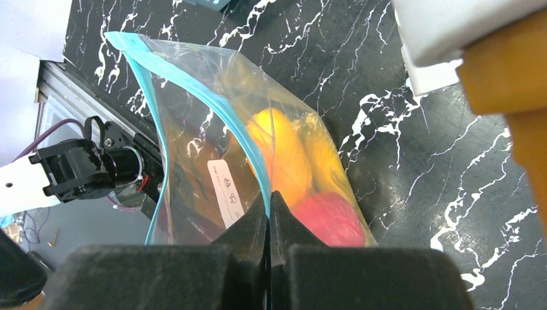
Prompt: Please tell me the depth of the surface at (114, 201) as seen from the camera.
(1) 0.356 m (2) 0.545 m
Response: 2

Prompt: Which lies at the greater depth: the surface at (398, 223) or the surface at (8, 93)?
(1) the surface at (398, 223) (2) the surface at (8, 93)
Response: 2

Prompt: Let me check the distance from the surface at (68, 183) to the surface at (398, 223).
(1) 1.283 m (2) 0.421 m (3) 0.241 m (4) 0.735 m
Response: 2

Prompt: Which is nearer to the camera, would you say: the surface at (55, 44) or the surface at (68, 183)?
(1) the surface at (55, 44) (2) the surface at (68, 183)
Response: 2

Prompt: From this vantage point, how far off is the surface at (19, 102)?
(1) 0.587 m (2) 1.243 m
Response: 1

